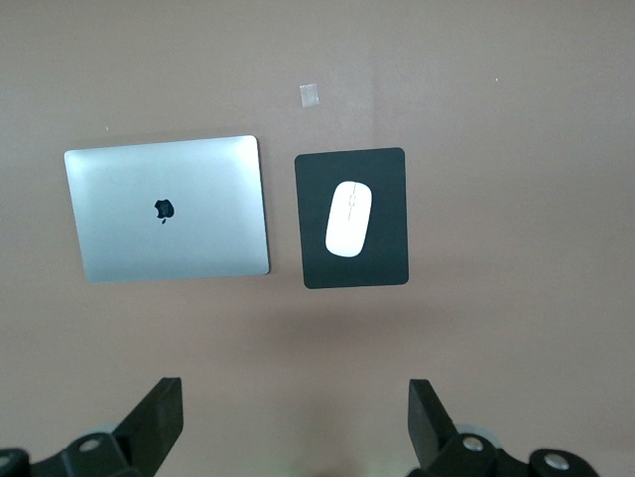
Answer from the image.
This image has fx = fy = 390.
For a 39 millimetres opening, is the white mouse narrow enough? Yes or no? no
